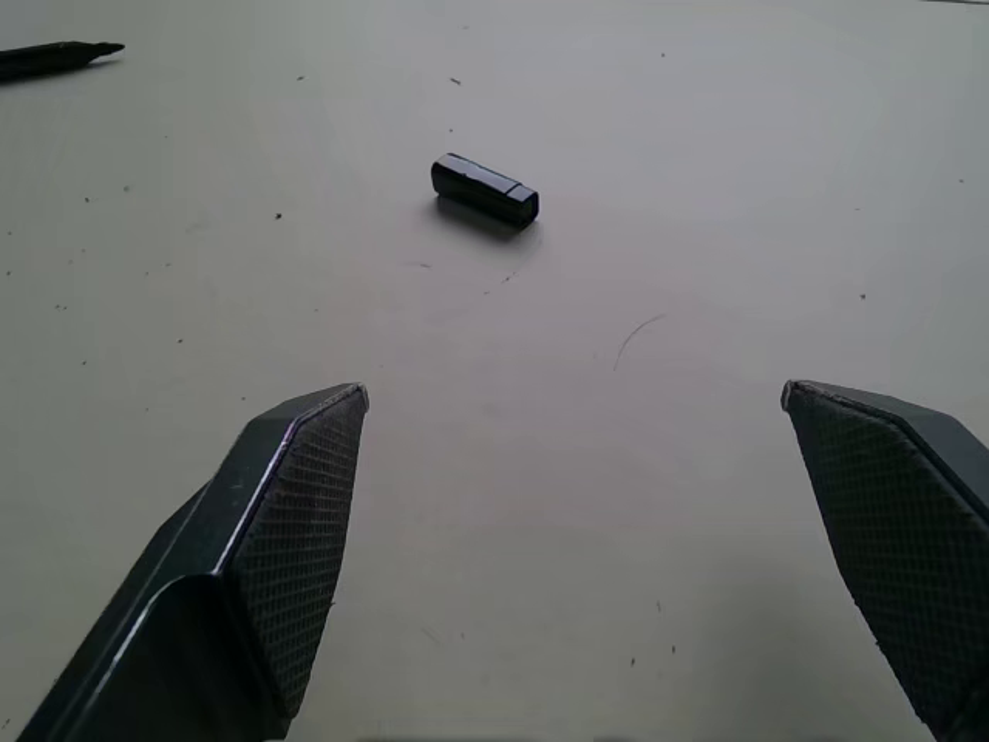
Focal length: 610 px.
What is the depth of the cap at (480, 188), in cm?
17.9
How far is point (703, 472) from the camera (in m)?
0.114
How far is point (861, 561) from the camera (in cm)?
7.9
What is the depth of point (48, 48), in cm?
25.6
